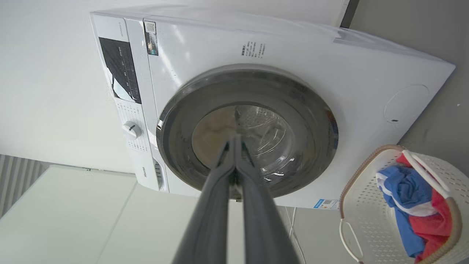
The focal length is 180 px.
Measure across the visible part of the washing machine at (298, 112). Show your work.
True size ≈ 80.8 cm
Edges: (110, 92), (411, 125)
Apparent size = √((411 − 110)² + (125 − 92)²) = 303 px
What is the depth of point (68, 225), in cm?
115.1
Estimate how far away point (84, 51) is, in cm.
95.1
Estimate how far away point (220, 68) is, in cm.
38.4
